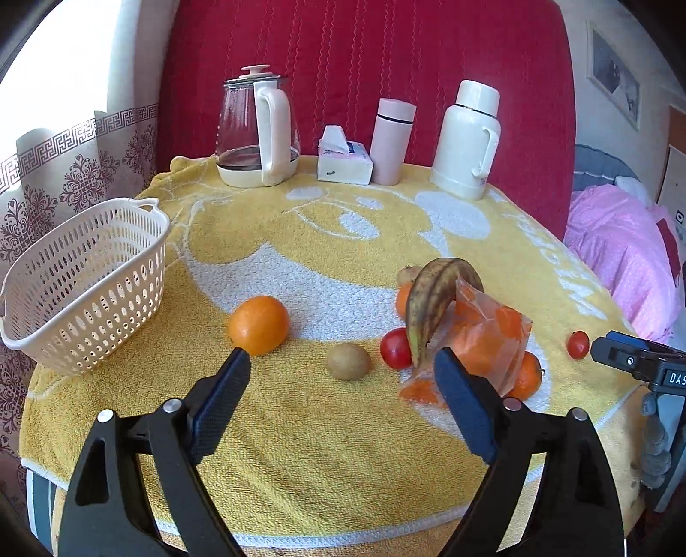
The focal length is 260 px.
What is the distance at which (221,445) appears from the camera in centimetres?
11.7

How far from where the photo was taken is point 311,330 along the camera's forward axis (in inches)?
7.75

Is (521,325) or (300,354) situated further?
(300,354)

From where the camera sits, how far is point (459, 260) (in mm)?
175

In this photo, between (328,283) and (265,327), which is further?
(328,283)

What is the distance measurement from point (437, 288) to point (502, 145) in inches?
38.29

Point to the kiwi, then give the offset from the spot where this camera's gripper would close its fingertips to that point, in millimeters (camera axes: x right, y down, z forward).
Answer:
(348,361), offset (6, 14, 26)

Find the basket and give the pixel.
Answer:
(26,343)

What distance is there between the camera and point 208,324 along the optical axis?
188mm

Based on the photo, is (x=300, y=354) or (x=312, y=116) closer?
(x=300, y=354)

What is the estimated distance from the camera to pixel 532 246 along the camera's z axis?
13.88 inches

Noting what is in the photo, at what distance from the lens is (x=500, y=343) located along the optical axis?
131mm

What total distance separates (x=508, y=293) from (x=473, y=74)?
35.38 inches

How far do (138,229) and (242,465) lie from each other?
216 millimetres

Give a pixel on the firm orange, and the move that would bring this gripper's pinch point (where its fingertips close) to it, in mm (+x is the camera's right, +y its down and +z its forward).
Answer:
(258, 324), offset (-51, -7, 30)

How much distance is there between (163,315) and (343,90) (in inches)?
31.73

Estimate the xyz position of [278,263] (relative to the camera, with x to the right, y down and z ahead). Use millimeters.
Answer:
(-61, -17, 255)

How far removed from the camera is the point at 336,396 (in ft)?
0.520

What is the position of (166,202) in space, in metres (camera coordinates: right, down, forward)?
(-0.273, -0.124, 0.335)

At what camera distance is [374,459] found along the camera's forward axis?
0.405 ft
